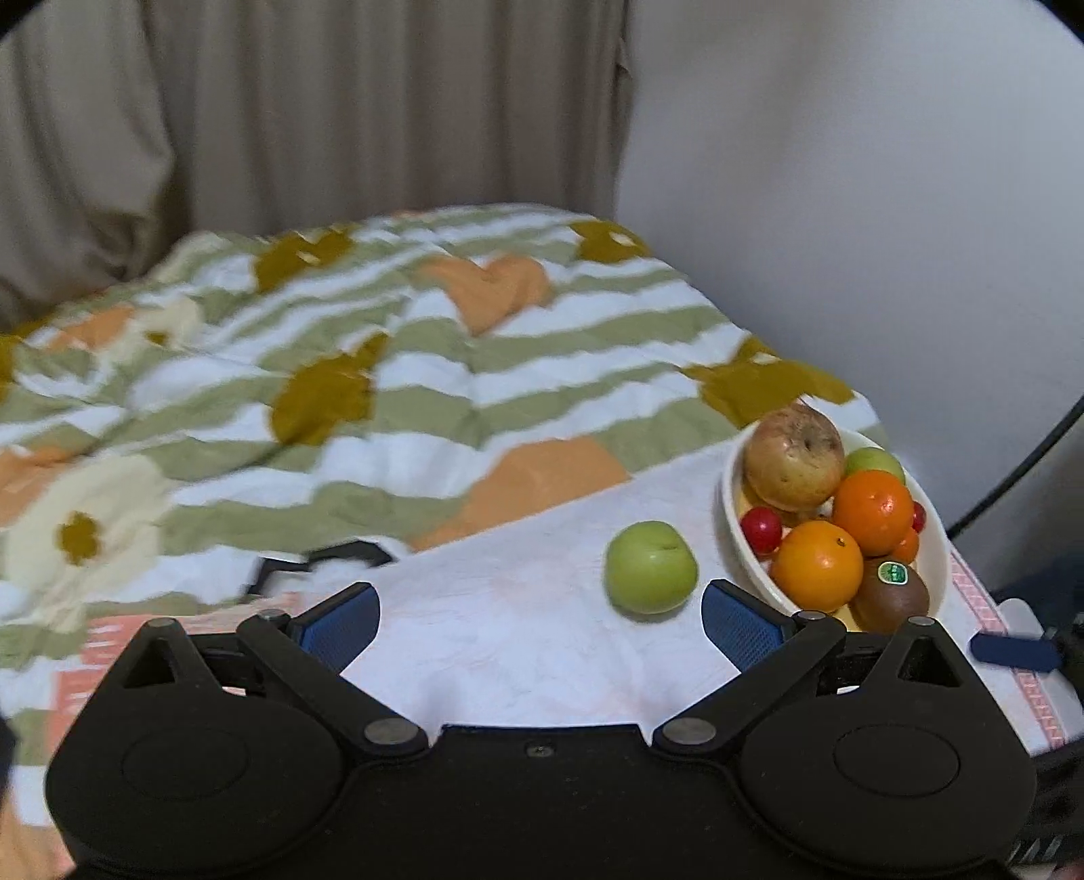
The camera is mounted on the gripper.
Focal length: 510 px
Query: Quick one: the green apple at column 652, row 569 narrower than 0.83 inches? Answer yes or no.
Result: No.
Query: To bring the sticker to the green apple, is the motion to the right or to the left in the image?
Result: left
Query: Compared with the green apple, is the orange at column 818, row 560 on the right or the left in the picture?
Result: right
